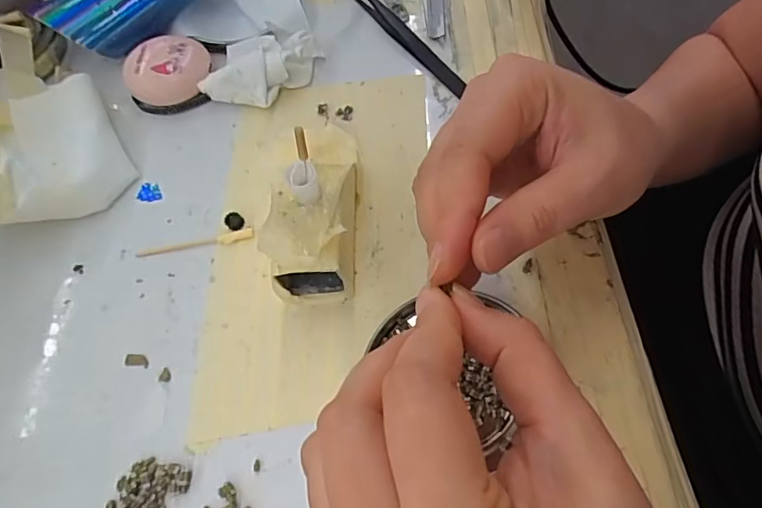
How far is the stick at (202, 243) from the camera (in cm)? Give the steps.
Edges: (137, 257), (254, 232)
Physical size ≈ 6.1 cm
Size in the image = √((254 − 137)² + (257 − 232)²) = 120 px
Focal length ≈ 510 px
Depth = focal length × physical size / size in the image = 510 × 6.1 / 120 = 25.9 cm
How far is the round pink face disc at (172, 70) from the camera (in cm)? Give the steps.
Edges: (122, 71), (211, 71)
Physical size ≈ 5.4 cm
Size in the image = 211 − 122 = 89 px
Depth = focal length × physical size / size in the image = 510 × 5.4 / 89 = 30.9 cm
